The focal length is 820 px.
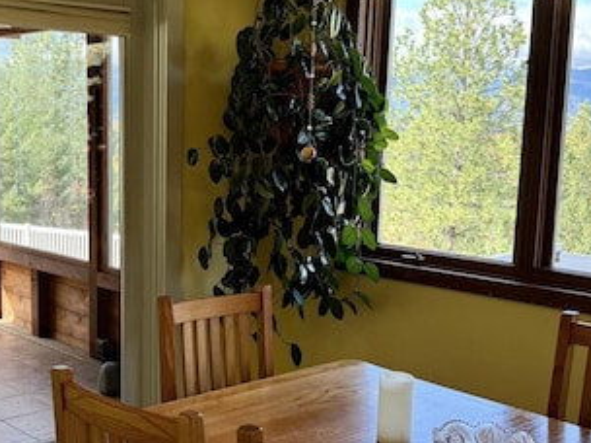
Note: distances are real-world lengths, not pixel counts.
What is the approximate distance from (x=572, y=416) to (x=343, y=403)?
123cm

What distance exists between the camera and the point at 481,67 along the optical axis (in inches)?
130

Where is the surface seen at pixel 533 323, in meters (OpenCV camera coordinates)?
(0.84, 0.37, 3.09)

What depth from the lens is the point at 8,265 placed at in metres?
3.12

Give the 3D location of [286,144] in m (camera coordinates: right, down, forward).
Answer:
(-0.04, -0.30, 3.24)

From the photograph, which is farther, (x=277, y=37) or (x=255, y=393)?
(x=277, y=37)

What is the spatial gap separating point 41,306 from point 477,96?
6.28 feet

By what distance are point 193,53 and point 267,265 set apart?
995mm

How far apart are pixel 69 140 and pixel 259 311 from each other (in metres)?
1.25

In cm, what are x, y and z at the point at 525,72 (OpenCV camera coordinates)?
(83, -54, 317)

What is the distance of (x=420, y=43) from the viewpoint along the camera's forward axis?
3471 mm

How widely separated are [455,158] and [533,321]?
2.34 ft

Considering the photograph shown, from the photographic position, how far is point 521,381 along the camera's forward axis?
3.12 metres

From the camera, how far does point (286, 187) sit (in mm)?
3232

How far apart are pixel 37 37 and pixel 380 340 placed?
1867 millimetres

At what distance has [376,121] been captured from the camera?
10.9 feet

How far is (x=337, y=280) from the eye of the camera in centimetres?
341

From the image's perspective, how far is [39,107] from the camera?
3.13m

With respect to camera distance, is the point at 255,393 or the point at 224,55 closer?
the point at 255,393

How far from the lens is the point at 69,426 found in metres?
1.51
